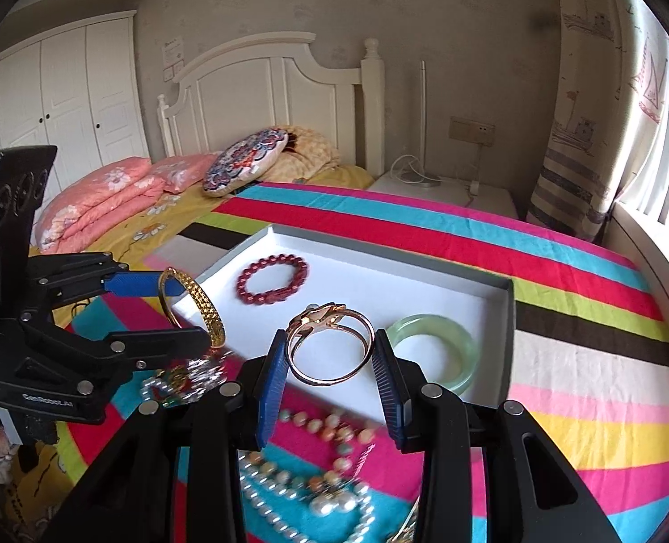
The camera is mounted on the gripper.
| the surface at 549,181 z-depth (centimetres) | 58.5 |
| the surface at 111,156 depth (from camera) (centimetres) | 150.0 |
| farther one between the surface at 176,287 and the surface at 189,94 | surface at 189,94 |
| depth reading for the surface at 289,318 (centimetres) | 25.3 |
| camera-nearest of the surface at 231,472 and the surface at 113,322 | surface at 231,472 |
